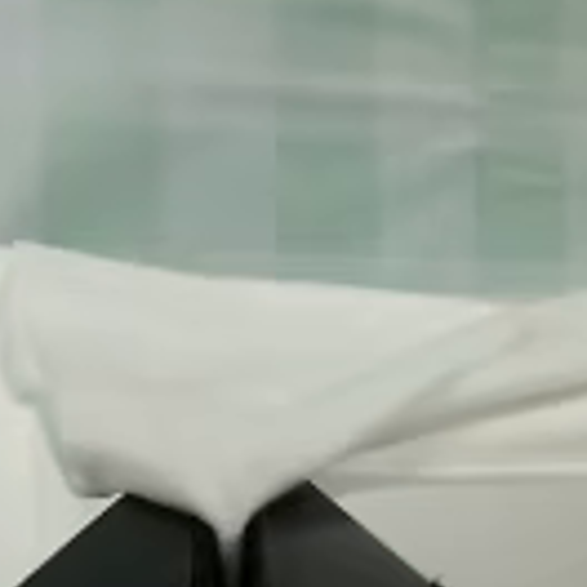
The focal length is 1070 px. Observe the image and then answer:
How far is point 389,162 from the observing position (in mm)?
374

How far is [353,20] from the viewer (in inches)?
14.70

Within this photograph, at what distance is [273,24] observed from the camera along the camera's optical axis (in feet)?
1.185

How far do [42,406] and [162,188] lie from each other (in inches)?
3.12

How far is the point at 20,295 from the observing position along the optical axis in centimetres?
31.8

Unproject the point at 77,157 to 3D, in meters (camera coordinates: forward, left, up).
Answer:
(0.331, 0.067, 0.042)

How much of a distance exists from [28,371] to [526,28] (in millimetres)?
222

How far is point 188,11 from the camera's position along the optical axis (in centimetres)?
35.0

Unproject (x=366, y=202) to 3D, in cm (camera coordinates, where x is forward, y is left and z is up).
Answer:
(36.9, -2.5, 3.1)

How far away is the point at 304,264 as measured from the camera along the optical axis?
1.175 ft

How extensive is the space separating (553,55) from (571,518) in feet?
0.560

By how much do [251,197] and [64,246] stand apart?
0.212 ft

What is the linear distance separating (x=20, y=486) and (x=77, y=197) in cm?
9.0

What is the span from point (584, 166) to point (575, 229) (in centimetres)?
2.4

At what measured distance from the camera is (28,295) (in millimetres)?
319

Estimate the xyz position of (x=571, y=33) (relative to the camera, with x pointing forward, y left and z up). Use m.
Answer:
(0.409, -0.104, 0.098)

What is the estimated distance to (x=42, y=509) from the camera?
316 millimetres

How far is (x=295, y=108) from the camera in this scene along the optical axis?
0.362 metres
